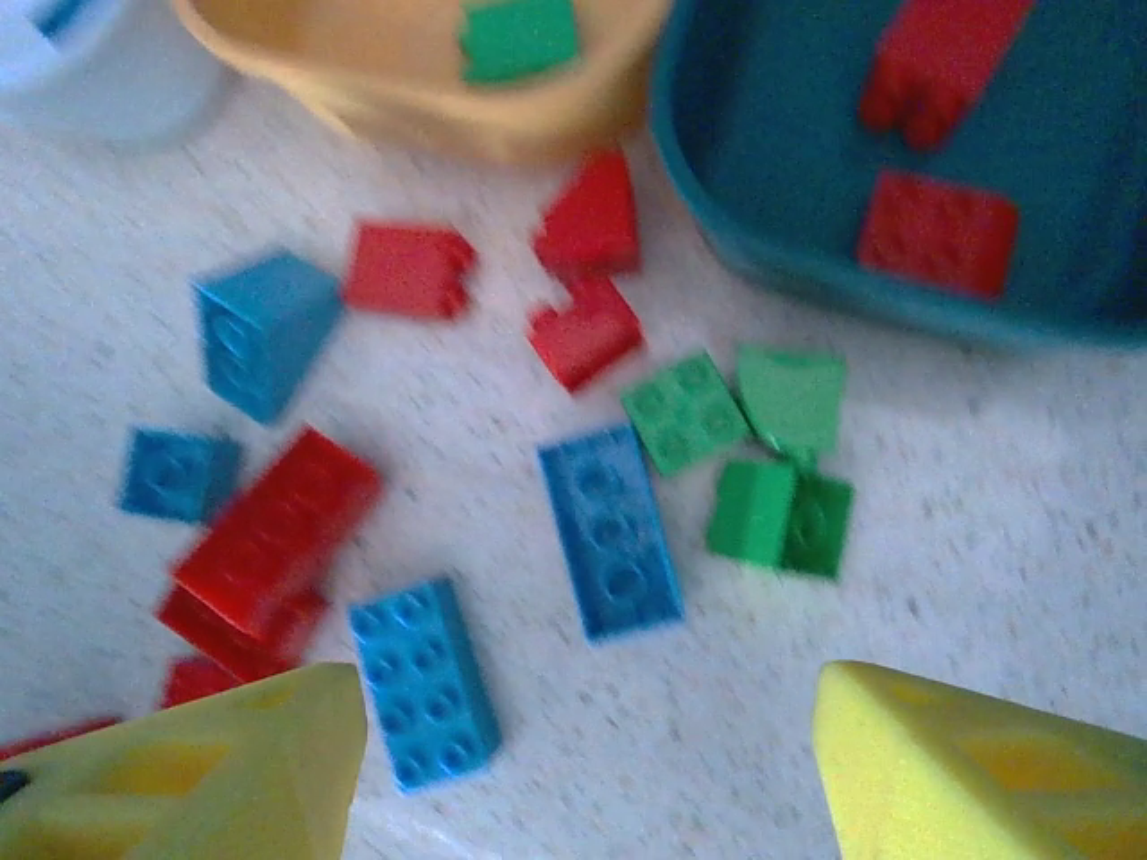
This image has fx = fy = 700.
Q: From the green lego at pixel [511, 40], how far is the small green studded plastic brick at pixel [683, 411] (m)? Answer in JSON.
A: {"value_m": 0.143}
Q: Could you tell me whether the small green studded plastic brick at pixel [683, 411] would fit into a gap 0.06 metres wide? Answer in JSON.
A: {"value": true}
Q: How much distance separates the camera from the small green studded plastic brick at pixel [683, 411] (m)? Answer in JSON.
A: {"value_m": 0.221}
